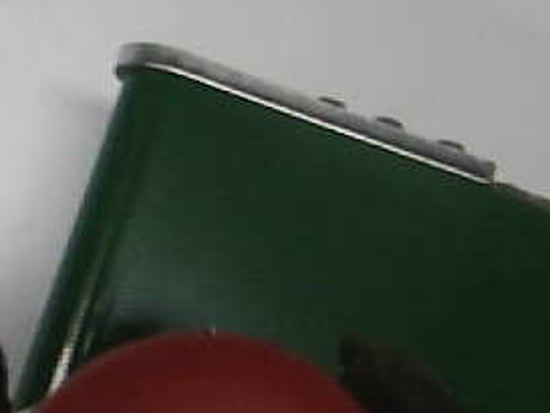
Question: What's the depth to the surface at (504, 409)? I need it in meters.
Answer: Maybe 0.210 meters.

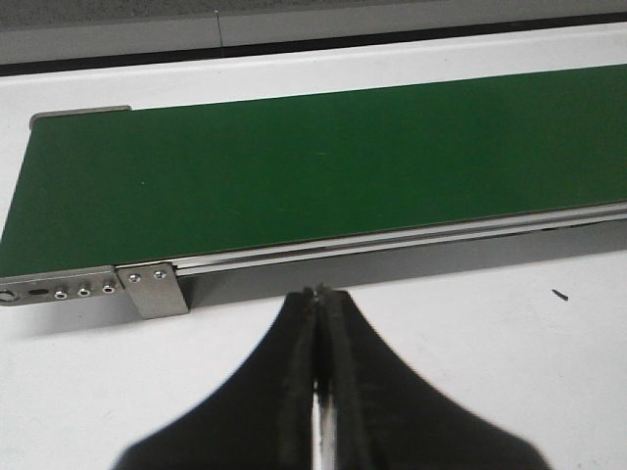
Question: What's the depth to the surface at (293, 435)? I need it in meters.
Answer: Maybe 0.063 meters.

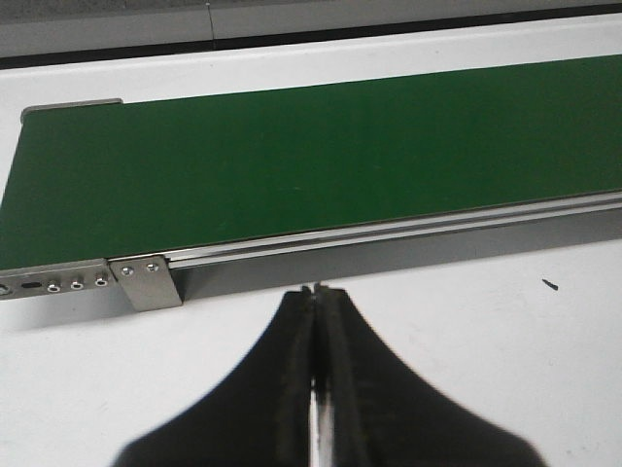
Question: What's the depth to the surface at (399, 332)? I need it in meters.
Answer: Maybe 0.352 meters.

